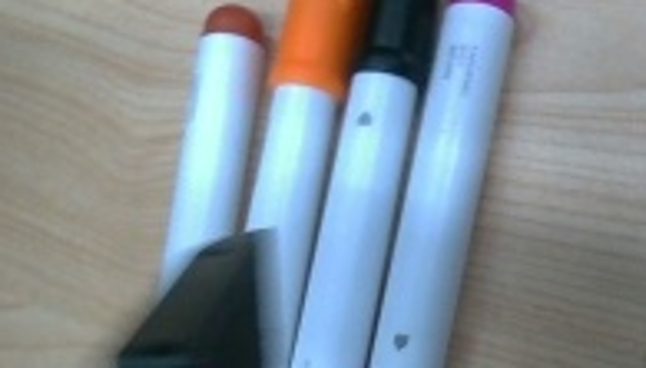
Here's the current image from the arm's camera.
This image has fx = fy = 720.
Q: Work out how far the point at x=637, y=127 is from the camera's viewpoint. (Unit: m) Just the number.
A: 0.147
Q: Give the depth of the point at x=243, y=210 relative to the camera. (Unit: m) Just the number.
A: 0.167
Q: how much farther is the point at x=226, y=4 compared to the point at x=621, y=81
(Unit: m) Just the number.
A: 0.025
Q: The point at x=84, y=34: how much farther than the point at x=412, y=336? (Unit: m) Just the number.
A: 0.069
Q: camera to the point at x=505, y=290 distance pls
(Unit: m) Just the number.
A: 0.147
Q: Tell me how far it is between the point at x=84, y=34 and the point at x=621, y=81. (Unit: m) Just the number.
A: 0.139
